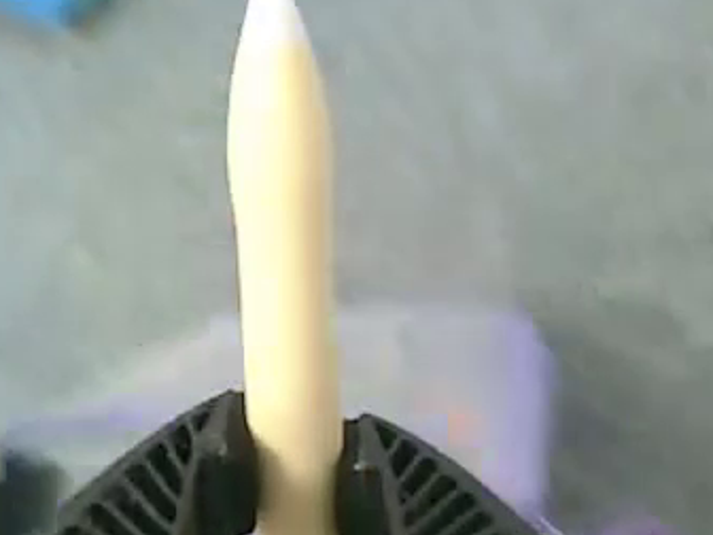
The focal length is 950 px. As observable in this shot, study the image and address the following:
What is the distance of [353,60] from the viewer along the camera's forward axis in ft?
1.668

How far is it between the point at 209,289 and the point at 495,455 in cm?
16.3

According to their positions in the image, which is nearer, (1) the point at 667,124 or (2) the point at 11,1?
(1) the point at 667,124

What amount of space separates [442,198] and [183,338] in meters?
0.137

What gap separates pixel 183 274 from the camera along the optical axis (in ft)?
1.524

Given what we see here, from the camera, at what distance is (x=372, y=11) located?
0.523 meters

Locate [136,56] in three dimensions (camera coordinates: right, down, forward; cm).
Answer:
(-12.9, -12.4, 56.6)

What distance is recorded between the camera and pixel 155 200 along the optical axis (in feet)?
1.632

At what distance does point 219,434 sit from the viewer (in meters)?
0.120

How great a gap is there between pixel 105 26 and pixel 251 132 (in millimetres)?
516

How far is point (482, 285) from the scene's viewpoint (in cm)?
41.2

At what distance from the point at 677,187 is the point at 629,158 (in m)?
0.027

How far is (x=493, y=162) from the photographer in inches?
17.53

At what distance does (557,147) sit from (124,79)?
0.261m

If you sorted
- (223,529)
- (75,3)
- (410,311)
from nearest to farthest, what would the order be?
(223,529)
(410,311)
(75,3)

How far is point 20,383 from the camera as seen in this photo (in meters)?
0.460

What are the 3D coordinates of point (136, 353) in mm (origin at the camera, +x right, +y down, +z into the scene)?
(-103, 40, 448)

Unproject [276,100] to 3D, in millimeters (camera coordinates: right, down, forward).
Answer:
(-9, -19, 109)

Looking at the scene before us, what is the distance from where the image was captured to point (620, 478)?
35.0cm

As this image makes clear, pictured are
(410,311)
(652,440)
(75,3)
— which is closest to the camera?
(652,440)

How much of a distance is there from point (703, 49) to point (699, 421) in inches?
7.29

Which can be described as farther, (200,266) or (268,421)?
(200,266)

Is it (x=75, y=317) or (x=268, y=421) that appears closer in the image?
(x=268, y=421)
